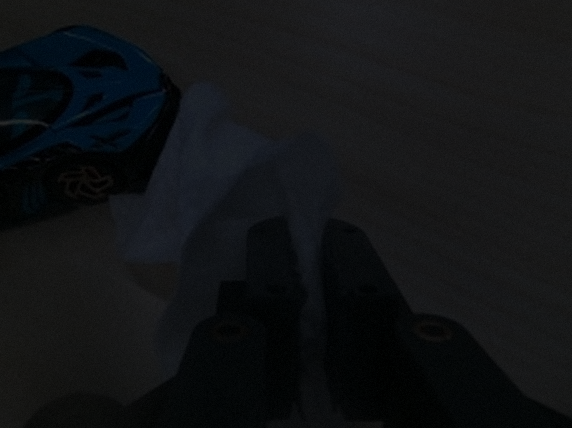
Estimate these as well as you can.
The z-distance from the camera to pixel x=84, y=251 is fourteen centimetres.
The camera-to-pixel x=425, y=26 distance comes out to eighteen centimetres.
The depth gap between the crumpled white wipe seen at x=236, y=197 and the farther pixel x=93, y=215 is six centimetres.
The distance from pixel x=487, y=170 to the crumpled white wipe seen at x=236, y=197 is nine centimetres.
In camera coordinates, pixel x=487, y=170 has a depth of fourteen centimetres.
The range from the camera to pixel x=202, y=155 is eleven centimetres.
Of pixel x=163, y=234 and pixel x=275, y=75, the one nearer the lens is pixel x=163, y=234.
